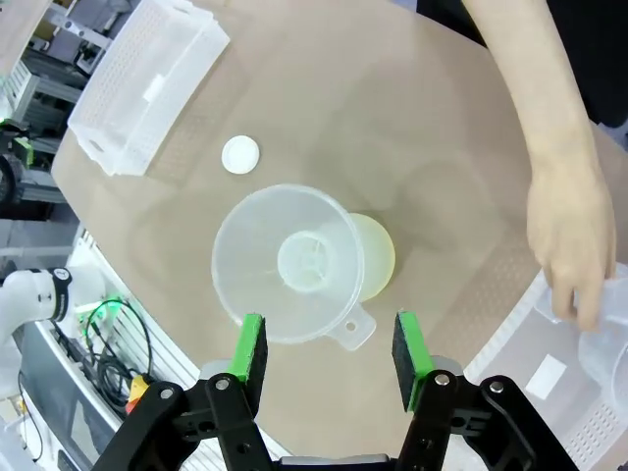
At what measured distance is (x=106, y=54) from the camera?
50.2 cm

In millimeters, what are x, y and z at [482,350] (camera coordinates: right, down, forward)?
(196, 128, 371)

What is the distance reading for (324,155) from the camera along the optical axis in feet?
1.450

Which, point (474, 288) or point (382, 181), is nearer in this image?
point (474, 288)

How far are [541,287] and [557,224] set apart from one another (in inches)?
5.57

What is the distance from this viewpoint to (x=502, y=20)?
0.738 ft

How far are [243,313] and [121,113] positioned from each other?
1.823 ft

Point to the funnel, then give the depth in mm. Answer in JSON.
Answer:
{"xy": [294, 260], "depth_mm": 272}

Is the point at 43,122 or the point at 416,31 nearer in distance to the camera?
the point at 416,31

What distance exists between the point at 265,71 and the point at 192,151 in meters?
0.163

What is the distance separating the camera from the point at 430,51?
401 millimetres

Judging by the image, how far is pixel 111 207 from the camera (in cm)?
56.7

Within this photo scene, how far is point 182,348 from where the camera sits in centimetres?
50.5

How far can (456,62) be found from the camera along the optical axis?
0.390 m

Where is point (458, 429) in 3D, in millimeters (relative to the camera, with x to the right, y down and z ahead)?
(44, 57, 92)

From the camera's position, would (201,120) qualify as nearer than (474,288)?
No

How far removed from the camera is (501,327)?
1.198 feet

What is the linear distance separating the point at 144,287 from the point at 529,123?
1.854 feet
